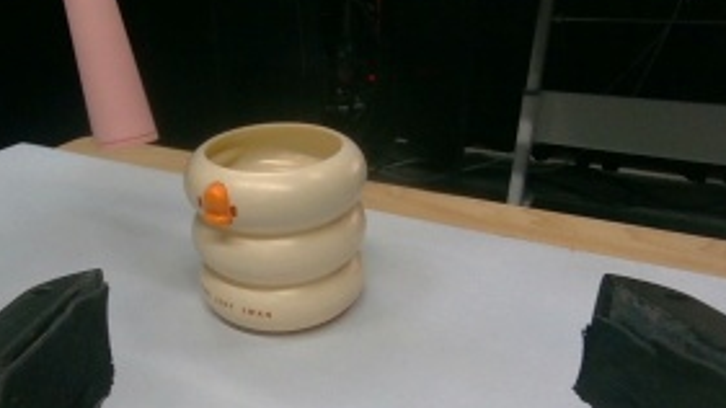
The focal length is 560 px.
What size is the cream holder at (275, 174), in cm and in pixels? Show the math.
True size ≈ 9.6 cm
Edges: (192, 227), (363, 227)
Apparent size = 363 − 192 = 171 px
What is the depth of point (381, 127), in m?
2.017
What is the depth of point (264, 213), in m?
0.282
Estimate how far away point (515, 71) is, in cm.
163.3
